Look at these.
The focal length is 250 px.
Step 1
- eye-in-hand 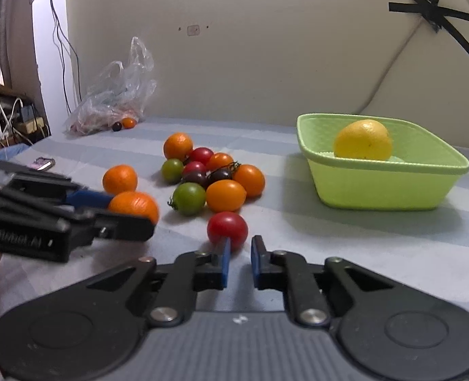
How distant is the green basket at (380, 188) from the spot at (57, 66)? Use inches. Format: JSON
{"result_in": 39.2}

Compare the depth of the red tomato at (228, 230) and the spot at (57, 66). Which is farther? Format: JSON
{"result": "spot at (57, 66)"}

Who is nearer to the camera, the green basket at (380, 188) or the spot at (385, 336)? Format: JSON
{"result": "spot at (385, 336)"}

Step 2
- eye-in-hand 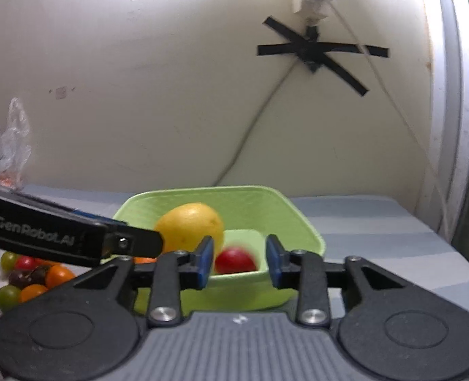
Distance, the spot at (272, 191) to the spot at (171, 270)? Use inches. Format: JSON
{"result_in": 8.4}

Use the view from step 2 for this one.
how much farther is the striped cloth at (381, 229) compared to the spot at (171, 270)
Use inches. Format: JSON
{"result_in": 8.3}

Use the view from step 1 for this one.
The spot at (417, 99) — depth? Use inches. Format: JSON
{"result_in": 13.8}

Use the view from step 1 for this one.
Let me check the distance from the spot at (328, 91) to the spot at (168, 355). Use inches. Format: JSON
{"result_in": 19.0}

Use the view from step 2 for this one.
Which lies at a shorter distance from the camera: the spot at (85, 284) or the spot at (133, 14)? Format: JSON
{"result": "spot at (85, 284)"}

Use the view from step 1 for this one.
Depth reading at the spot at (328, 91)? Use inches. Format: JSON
{"result_in": 16.9}

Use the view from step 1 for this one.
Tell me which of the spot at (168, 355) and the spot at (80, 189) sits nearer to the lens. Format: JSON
{"result": "spot at (168, 355)"}

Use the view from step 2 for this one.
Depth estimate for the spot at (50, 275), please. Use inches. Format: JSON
{"result_in": 6.4}

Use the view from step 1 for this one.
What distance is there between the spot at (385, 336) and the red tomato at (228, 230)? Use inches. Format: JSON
{"result_in": 5.0}

